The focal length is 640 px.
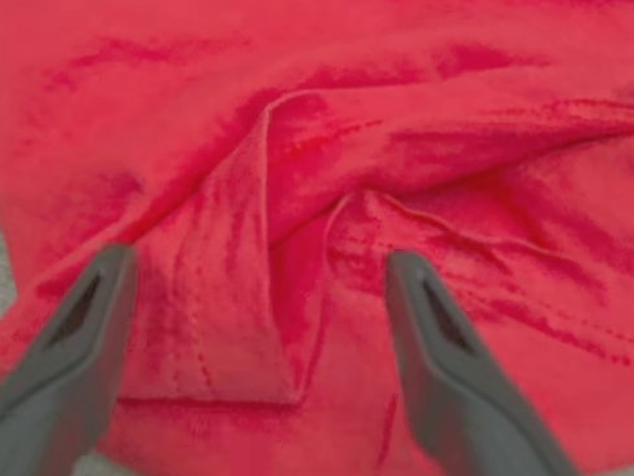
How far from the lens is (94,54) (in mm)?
132

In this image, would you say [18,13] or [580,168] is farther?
[580,168]

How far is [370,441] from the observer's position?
11.3 centimetres

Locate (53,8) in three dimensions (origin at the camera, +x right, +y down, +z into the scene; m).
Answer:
(-0.057, -0.050, 0.132)

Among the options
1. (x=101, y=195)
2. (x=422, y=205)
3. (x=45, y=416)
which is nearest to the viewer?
(x=45, y=416)

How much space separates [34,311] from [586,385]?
10.3 cm

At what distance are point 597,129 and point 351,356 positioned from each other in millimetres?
81

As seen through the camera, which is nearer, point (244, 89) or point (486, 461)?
point (486, 461)

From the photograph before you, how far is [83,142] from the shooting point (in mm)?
121

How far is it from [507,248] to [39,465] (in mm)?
102

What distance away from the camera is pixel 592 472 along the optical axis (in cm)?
11.6

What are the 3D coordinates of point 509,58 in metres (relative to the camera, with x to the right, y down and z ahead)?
(0.048, -0.045, 0.160)

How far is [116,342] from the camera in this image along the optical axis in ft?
0.292

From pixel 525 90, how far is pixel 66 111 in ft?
0.333

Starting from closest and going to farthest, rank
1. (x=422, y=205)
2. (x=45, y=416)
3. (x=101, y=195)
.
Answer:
(x=45, y=416), (x=101, y=195), (x=422, y=205)

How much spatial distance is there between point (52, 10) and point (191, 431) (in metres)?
0.093

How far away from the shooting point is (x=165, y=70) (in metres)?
0.138

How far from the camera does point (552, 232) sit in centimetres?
14.5

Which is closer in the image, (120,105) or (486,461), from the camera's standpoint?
(486,461)

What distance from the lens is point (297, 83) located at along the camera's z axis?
133mm

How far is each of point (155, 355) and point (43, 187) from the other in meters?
0.039

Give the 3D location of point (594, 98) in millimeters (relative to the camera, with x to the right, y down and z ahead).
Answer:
(64, -33, 150)

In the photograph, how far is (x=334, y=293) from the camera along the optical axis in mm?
128
